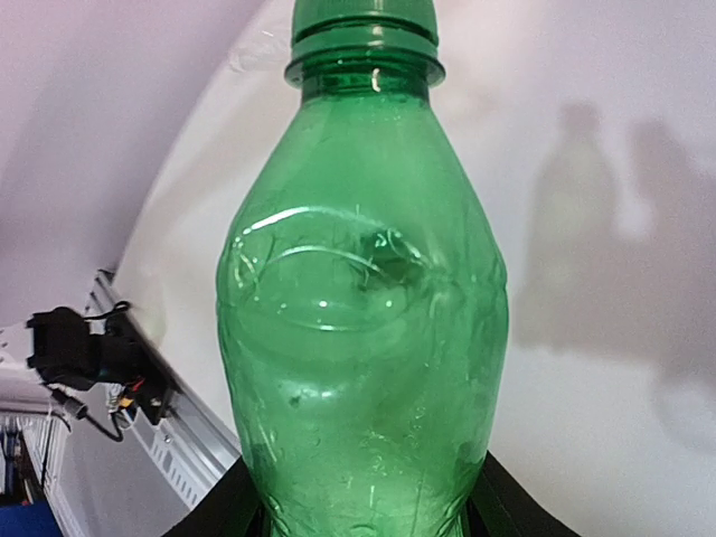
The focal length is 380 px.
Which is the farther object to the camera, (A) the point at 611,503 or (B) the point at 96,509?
(B) the point at 96,509

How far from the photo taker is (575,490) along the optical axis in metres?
0.205

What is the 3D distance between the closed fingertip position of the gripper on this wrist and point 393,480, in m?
0.045

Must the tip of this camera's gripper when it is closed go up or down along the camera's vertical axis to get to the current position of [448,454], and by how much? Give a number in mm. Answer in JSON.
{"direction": "up", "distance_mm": 23}

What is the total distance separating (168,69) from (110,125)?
13.1 cm

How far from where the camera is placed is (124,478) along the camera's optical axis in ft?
1.371

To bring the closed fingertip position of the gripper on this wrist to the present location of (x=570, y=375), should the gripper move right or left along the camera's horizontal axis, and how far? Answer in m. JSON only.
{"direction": "right", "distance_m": 0.144}

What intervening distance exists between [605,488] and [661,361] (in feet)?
0.314

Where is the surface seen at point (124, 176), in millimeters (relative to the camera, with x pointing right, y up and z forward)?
(-381, 148, 528)

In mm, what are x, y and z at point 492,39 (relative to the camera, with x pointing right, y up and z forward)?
(134, 228, 320)

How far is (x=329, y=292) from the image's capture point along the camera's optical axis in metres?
0.052

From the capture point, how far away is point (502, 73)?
307 mm

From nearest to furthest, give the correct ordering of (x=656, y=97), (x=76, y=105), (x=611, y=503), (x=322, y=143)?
1. (x=322, y=143)
2. (x=611, y=503)
3. (x=656, y=97)
4. (x=76, y=105)

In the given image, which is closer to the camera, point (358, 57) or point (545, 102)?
point (358, 57)

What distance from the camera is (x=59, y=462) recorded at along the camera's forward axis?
533 mm

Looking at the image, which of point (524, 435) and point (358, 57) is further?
point (524, 435)

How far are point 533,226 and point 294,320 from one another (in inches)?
10.13

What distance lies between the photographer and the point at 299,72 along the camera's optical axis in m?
0.062

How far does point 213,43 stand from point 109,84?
197 mm

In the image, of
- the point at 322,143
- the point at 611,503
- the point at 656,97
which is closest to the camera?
the point at 322,143

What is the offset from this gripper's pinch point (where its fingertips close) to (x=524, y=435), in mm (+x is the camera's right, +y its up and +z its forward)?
(114, -65, 140)

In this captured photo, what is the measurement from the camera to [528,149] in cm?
28.1

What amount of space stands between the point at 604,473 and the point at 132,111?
713mm

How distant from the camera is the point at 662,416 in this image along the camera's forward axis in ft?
0.622

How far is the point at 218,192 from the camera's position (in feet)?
1.450

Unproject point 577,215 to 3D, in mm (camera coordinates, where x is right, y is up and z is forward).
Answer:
(163, 39, 252)
